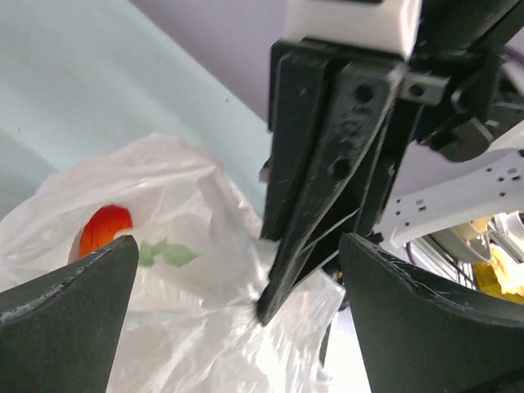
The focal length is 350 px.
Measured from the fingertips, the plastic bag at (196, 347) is 5.6 cm away.
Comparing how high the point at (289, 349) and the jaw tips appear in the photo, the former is lower.
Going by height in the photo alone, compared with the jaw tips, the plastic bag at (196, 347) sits lower.
